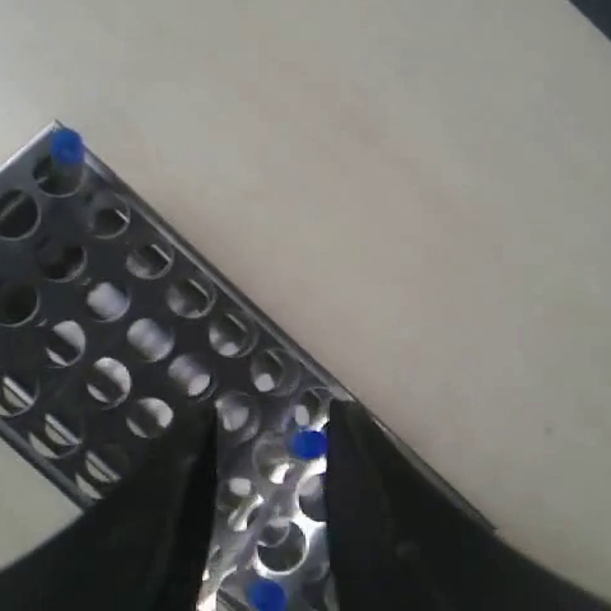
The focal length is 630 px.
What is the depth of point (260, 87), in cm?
38.0
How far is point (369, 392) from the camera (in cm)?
36.8
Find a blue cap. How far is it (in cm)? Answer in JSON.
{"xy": [271, 592], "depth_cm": 23.5}
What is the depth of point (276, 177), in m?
0.375
